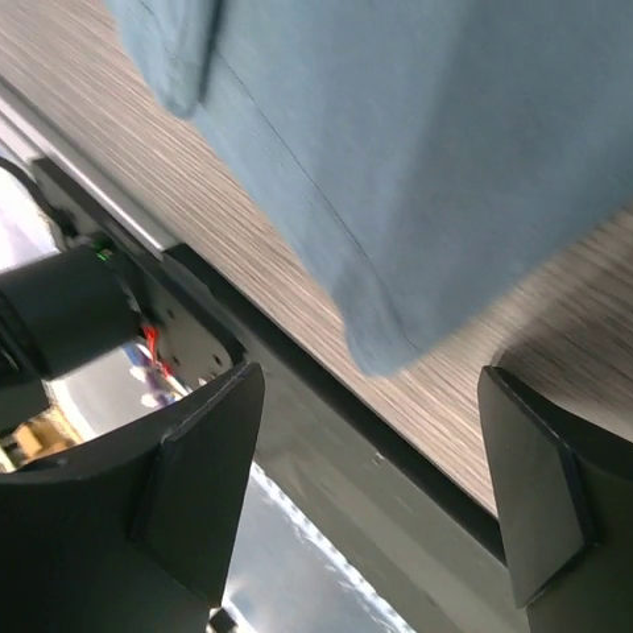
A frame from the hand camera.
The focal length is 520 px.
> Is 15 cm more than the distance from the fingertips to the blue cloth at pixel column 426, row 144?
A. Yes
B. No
A.
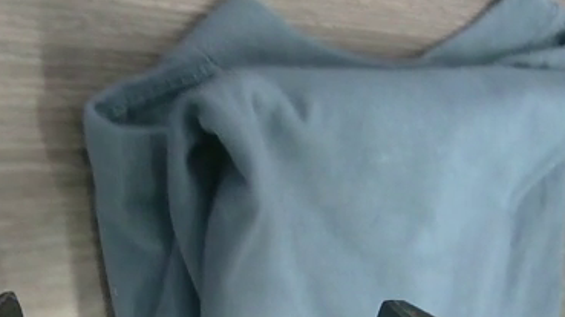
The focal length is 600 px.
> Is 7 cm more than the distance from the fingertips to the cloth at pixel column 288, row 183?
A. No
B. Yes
B.
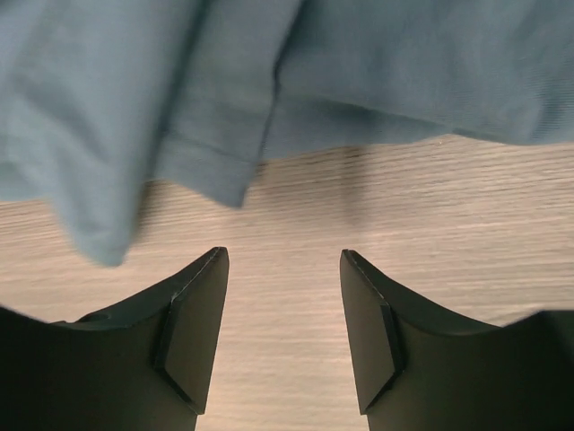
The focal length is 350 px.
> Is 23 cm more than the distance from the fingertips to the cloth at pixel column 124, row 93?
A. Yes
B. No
A.
